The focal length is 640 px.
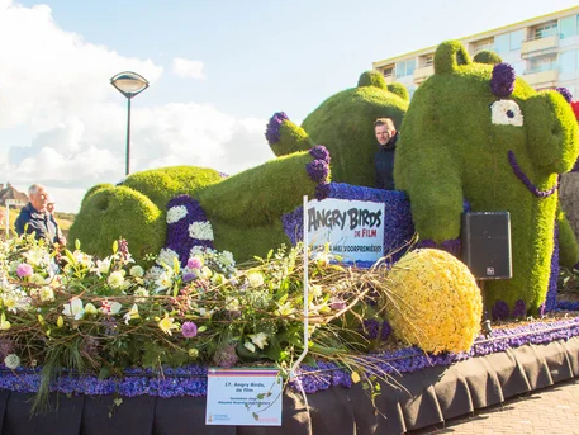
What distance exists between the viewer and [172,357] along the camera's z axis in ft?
13.4

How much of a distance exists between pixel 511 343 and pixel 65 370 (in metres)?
3.90

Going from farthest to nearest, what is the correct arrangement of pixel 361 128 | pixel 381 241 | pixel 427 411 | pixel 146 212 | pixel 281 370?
pixel 361 128
pixel 381 241
pixel 146 212
pixel 427 411
pixel 281 370

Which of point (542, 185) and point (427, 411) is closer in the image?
point (427, 411)

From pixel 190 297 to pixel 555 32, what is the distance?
38.5 meters

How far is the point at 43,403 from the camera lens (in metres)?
4.05

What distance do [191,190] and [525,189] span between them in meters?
3.69

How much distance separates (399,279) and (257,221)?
5.57ft

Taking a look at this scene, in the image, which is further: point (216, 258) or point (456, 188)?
point (456, 188)

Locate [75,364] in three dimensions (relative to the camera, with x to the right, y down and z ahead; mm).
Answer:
(-1378, 947, 4100)

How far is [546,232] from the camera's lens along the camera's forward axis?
23.8ft

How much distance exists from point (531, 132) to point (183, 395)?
4975 mm

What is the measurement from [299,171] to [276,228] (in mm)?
631

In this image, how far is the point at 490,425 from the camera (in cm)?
504

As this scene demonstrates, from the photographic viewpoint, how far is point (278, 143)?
6.90 meters

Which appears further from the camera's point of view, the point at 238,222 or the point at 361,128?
the point at 361,128

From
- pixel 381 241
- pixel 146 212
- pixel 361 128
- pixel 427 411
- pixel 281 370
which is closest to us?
pixel 281 370

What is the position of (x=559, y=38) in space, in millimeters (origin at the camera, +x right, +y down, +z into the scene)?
(15680, -10377, 36945)

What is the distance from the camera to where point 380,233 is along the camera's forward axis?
7.03 meters

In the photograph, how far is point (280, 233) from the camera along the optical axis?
245 inches

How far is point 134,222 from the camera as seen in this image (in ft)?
19.6

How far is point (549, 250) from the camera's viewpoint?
7.30 m

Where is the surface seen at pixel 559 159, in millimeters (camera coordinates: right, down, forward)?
(2951, -637, 6938)
